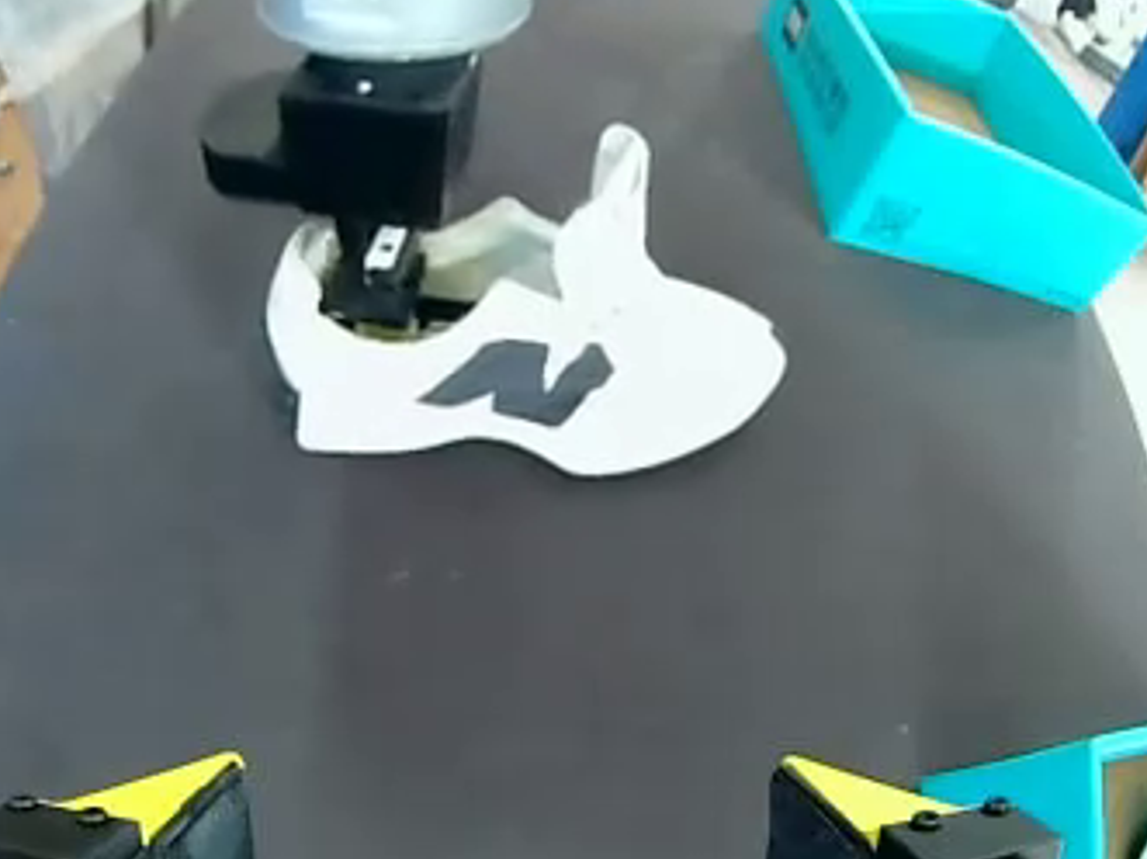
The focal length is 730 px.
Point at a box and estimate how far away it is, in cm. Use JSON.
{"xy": [954, 154], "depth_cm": 41.5}
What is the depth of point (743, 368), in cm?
38.8
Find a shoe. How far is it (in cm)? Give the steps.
Pixel: (590, 361)
Opposite edges: (295, 407), (684, 280)
Span in pixels = sqrt((684 - 295)**2 + (407 - 280)**2) = 409 px
True span ~ 22.4 cm
Depth = focal length * true span / span in pixels = 730 * 22.4 / 409 = 40.0 cm
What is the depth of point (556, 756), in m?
0.35
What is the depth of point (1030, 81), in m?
0.55
